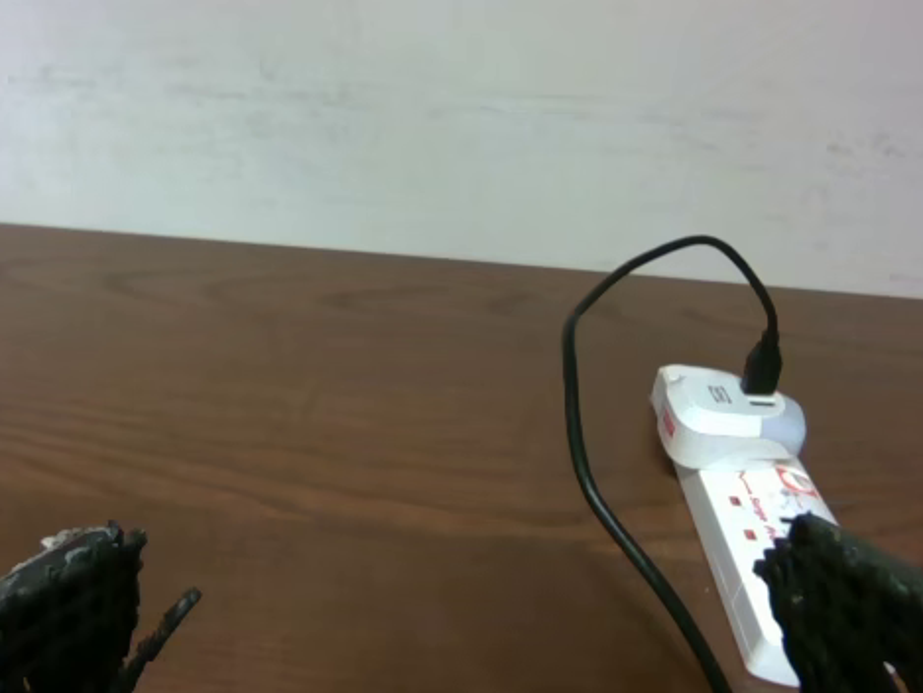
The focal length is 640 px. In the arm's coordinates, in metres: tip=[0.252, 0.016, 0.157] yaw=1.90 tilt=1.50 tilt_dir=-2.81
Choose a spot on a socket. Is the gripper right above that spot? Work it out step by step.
Socket: at (744, 491)
Where the gripper would land: below the image
Gap right in the image ≈ 0.153 m
Gap up in the image ≈ 0.179 m
Image right, in the arm's axes = (cos(yaw), sin(yaw)) = (cos(1.90), sin(1.90)) = (-0.323, 0.946)
Image up, in the arm's axes = (-sin(yaw), cos(yaw)) = (-0.946, -0.323)
Move = gap right · image right + gap up · image up = 0.153 · (-0.323, 0.946) + 0.179 · (-0.946, -0.323) = (-0.219, 0.087) m
New position = tip + move = (0.252, 0.016) + (-0.219, 0.087) = (0.033, 0.103) m
Length of the move = √((-0.219)² + 0.087²) = 0.236 m
Lined up (within 0.02 m)? 0.236 ≥ 0.02, so no
